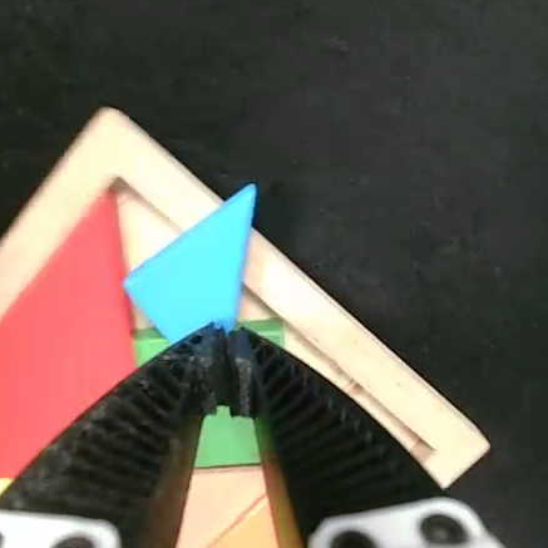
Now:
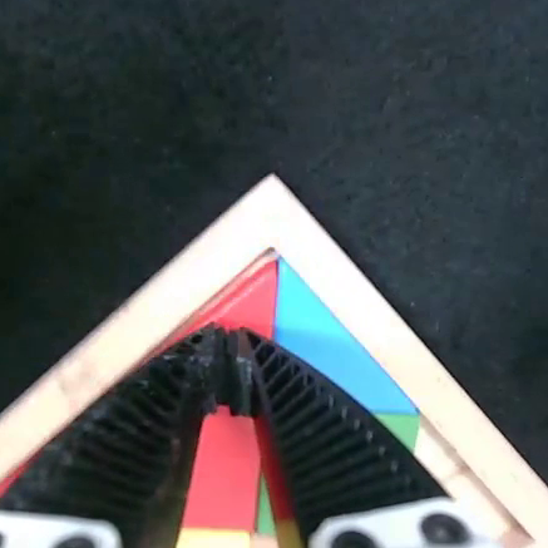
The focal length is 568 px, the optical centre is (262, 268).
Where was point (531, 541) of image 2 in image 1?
[433, 451]
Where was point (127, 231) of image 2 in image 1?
out of view
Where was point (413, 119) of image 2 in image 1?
[240, 44]
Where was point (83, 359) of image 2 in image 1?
out of view
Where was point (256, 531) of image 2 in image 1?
hidden
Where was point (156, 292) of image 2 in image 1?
[20, 237]
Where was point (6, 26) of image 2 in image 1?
out of view
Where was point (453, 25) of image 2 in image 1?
out of view
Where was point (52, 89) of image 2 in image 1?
out of view
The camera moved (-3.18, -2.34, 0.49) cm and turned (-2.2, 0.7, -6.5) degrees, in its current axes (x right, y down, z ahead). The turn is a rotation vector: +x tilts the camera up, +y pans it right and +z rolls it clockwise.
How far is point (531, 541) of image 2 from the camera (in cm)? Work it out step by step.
Same point in image 1: (433, 451)
Lens distortion: small
Corrected for the turn = (433, 451) rotated by (2.2, -0.7, 6.5) degrees = (403, 444)
Parallax in x = 403 − 531 = -128 px
Pixels from centre = 403 − 262 = 141 px
Depth = (focal length × move right − pixels from centre × move ahead) ÷ parallax = (568 × (-3.18) − 141 × 0.49) ÷ (-128) = (-1806.24 − 69.09) ÷ (-128) = -1875.33 ÷ (-128) = 14.7 cm
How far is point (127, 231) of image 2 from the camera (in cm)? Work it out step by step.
Same point in image 1: out of view, so can't triangulate
Depth ≈ 12.3 cm
